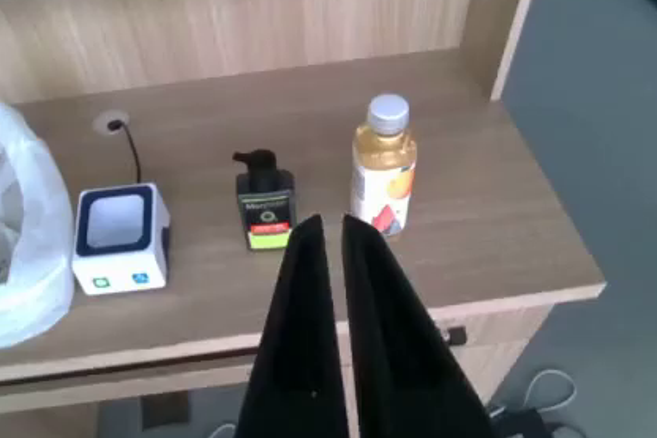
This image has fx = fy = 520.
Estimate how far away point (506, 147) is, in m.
0.71
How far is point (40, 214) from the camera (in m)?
0.58
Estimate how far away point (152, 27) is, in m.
0.75
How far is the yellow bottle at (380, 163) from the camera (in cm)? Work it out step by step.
True size ≈ 5.9 cm
Edge pixels: (355, 162), (414, 165)
Size in the image = √((414 - 355)² + (165 - 162)²) = 59 px
Depth = focal length × true size / size in the image = 520 × 5.9 / 59 = 52.0 cm
